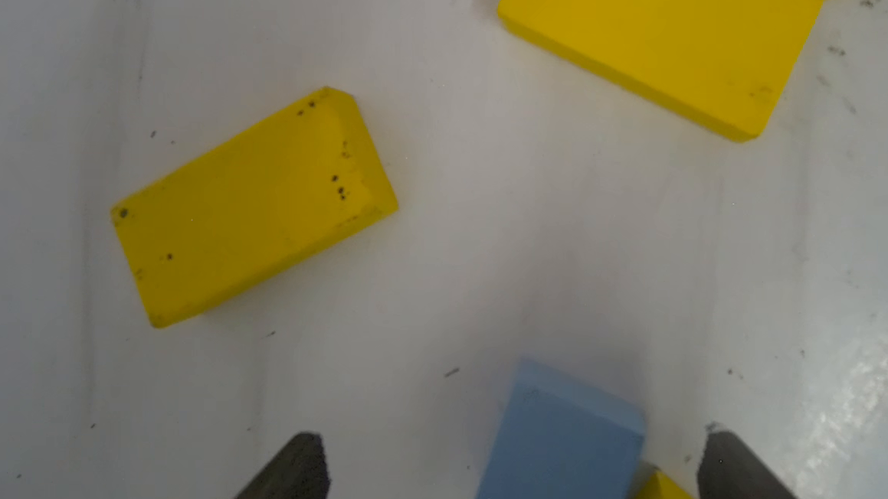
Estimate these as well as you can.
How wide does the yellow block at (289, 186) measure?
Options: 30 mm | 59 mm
30 mm

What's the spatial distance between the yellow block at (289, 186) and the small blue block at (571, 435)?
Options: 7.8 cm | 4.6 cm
7.8 cm

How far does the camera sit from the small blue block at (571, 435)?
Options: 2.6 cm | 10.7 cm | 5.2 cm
10.7 cm

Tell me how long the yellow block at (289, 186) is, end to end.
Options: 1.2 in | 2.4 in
2.4 in

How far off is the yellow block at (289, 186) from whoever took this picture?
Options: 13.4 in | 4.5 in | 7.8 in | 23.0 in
4.5 in

